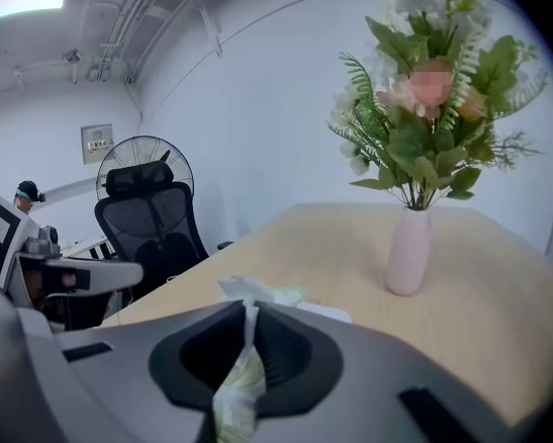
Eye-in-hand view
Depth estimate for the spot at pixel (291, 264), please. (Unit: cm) 30.8 centimeters.
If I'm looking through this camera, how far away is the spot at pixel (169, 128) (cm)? 128.4 centimeters.
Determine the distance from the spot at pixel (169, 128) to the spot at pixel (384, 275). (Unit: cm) 203.3 centimeters.
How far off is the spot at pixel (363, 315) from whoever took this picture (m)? 0.170 meters.
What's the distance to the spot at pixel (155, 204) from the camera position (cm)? 64.5 centimeters.
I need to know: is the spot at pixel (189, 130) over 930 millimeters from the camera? Yes.
